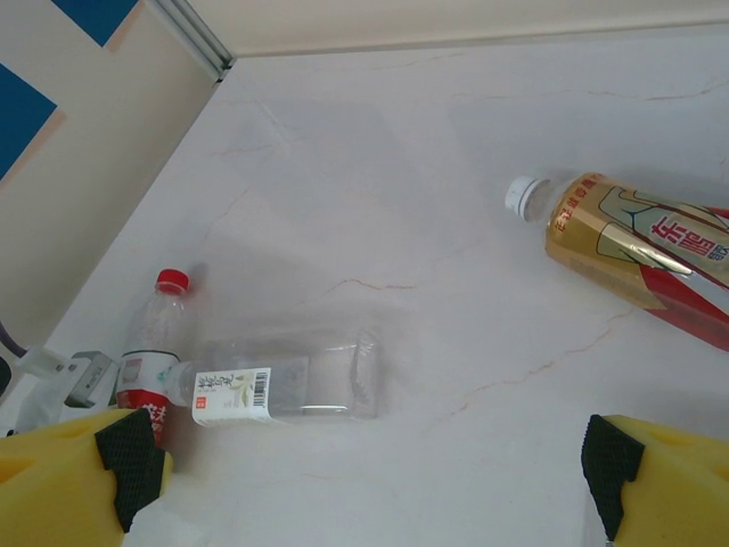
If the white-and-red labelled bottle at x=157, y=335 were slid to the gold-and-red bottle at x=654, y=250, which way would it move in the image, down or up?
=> Up.
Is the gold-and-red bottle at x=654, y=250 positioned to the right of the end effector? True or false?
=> True.
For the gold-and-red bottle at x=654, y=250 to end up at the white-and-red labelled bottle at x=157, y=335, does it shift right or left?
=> Left.
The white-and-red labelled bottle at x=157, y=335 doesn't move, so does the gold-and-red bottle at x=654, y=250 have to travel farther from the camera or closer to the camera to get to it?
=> Farther.
